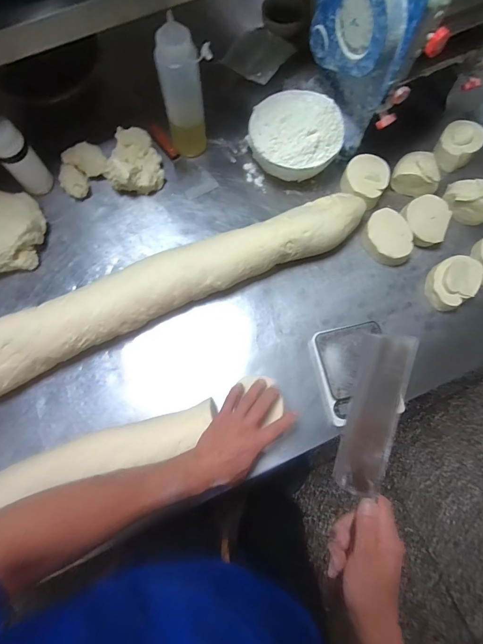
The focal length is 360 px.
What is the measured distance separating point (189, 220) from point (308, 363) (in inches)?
15.36

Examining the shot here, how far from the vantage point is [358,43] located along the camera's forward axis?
0.596 metres

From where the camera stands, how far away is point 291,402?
2.250 ft

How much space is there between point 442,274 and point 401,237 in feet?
0.351

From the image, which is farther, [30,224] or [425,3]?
[30,224]

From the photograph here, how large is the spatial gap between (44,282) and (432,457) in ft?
5.057

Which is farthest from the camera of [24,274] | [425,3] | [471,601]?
[471,601]

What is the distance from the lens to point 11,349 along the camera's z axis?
61.6 centimetres

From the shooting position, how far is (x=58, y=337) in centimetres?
61.4

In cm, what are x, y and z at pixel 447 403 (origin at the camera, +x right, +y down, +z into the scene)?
(87.8, 34.7, 152.7)

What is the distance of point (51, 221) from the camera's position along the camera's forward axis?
0.772m

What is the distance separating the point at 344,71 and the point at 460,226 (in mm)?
403

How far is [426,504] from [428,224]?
3.991 feet

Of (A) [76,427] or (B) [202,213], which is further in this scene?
(B) [202,213]

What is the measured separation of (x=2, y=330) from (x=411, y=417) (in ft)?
4.900

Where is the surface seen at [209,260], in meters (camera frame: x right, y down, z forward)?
(-0.058, -0.113, 0.653)

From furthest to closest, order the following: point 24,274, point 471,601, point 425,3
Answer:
point 471,601 → point 24,274 → point 425,3

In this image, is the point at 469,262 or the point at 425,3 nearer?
the point at 425,3

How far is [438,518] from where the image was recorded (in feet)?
4.676

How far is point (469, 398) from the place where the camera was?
1.547 meters

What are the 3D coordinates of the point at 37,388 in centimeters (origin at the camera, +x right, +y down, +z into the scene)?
(-38.6, 12.6, 67.9)

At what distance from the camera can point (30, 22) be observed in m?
0.539

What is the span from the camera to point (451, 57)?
67.9 centimetres
